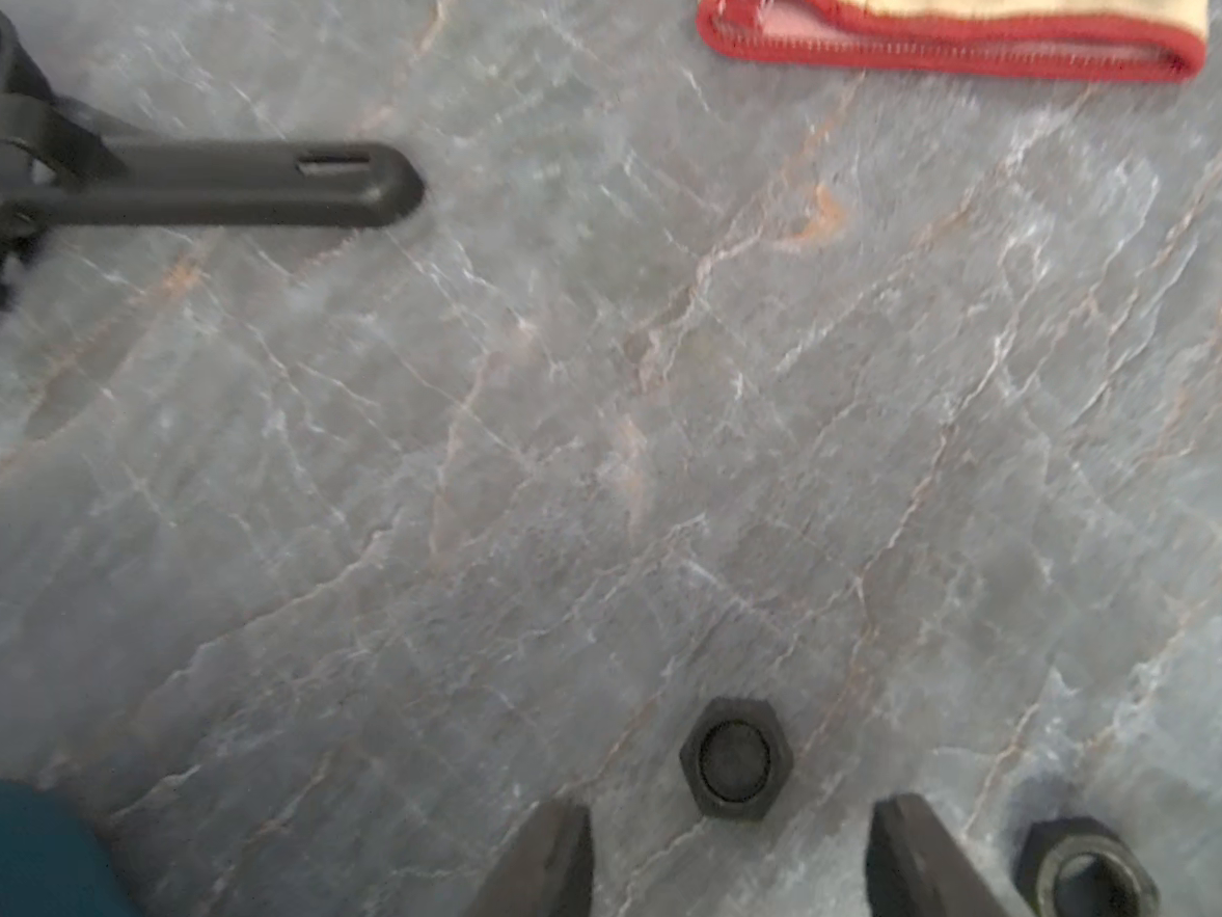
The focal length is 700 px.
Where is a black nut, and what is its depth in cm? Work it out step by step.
Position in the image: (740, 749)
Opposite edges: (680, 759), (792, 759)
Span in the image = 792 - 680 = 112 px
Real span ≈ 2.3 cm
Distance = focal length × real span / span in the image = 700 × 2.3 / 112 = 14.4 cm
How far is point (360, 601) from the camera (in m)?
0.171
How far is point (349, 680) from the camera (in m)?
0.166
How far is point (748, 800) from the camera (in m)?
0.146
